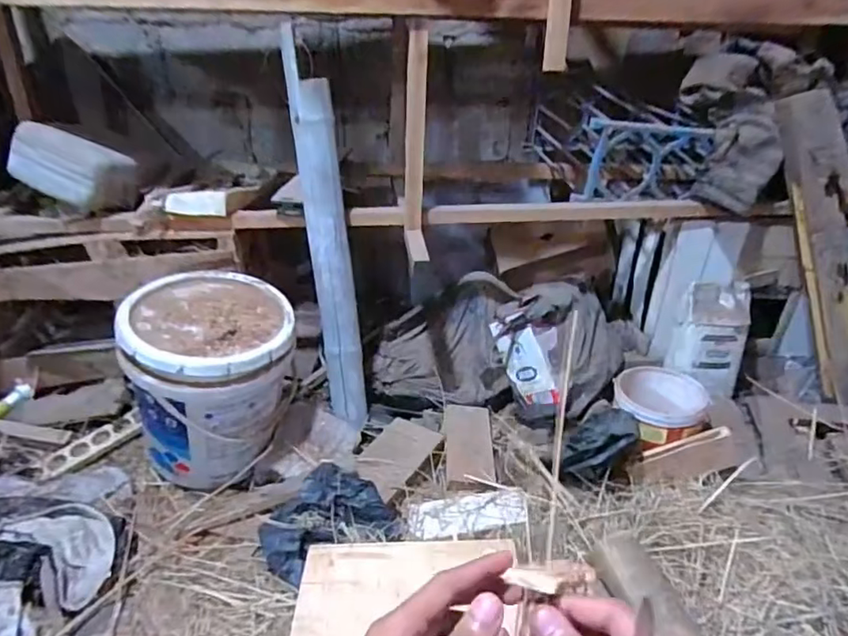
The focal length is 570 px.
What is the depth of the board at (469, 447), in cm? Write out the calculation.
Edges: (464, 405), (472, 489)
Physical size ~ 18.2 cm
Apparent size = sqrt((472 - 464)**2 + (489 - 405)**2) = 84 px
Distance = focal length * physical size / apparent size = 570 * 18.2 / 84 = 123.5 cm
